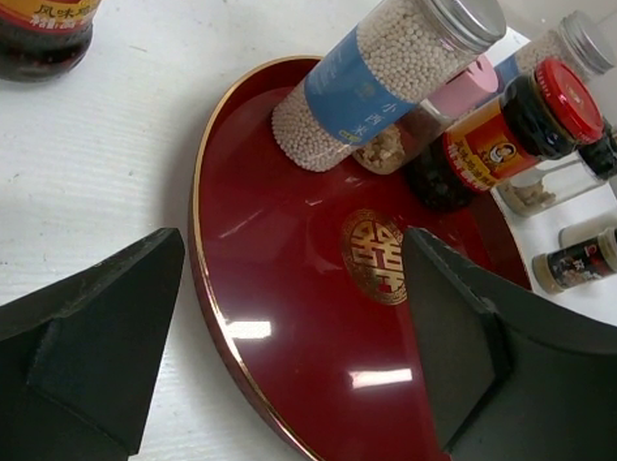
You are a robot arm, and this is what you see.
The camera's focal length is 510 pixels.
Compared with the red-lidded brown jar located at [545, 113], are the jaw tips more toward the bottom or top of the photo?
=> bottom
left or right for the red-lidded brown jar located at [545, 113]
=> right
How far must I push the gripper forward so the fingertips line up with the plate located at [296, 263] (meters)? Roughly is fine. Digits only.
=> 0.08
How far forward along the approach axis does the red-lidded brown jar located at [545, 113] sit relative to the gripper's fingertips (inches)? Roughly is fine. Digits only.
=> 7
